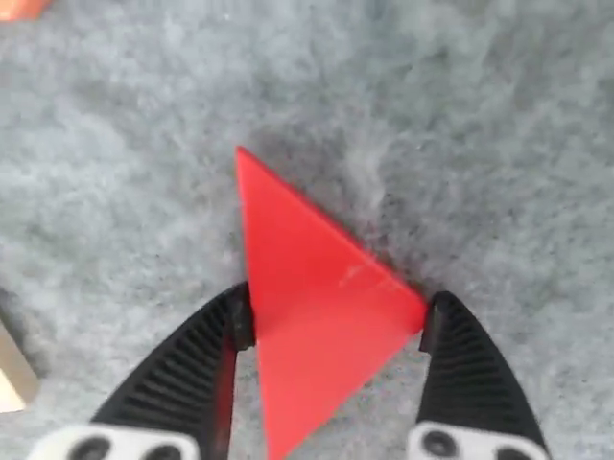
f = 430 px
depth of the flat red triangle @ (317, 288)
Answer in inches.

4.4 in or so.

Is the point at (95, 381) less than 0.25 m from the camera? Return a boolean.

true

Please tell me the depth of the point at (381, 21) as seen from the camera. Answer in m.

Roughly 0.092 m from the viewpoint.

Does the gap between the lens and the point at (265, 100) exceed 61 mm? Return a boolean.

true

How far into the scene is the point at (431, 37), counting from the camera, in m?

Estimated at 0.093 m.

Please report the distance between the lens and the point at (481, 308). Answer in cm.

Estimated at 12.3 cm.

